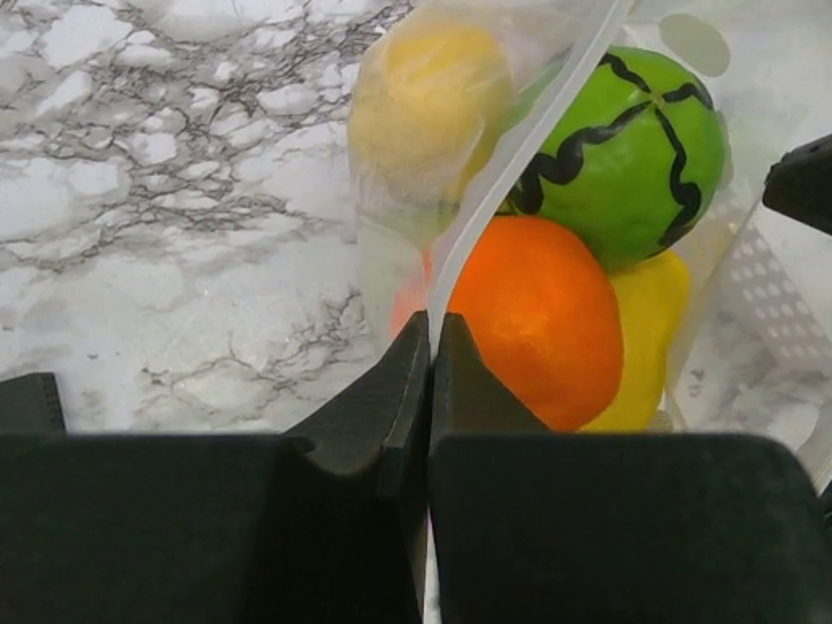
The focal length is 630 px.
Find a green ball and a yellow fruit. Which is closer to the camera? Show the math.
Green ball: pixel (629, 168), depth ~ 19.4 cm
Yellow fruit: pixel (650, 292), depth ~ 23.3 cm
Compare the depths: 19.4 < 23.3
Closer: green ball
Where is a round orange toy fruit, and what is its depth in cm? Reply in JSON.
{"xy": [561, 308], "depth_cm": 17.9}
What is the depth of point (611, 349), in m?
0.181
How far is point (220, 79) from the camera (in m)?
0.433
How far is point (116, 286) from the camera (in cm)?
39.8
